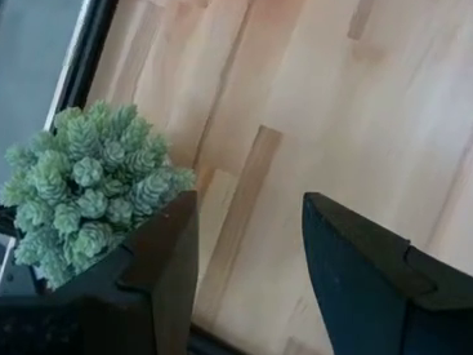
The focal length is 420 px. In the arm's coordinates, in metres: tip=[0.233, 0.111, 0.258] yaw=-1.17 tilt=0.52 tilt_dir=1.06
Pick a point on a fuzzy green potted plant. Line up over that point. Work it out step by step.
Fuzzy green potted plant: at (96, 194)
Spot straight below the gripper: (330, 176)
Offset right in the picture ~ -0.145 m
Offset up in the picture ~ -0.009 m
Picture right, in the arm's axes = (cos(yaw), sin(yaw)) = (cos(-1.17), sin(-1.17)) = (0.390, -0.921)
Picture up, in the arm's axes = (-sin(yaw), cos(yaw)) = (0.921, 0.390)
Move = offset right * picture right + offset up * picture up = -0.145 * (0.390, -0.921) + (-0.009) * (0.921, 0.390) = (-0.065, 0.130) m
Target = tip + move = (0.233, 0.111) + (-0.065, 0.130) = (0.168, 0.241) m
Distance to move = sqrt((-0.065)**2 + 0.130**2) = 0.145 m
Already lined up (within 0.02 m)? 0.145 >= 0.02, so no
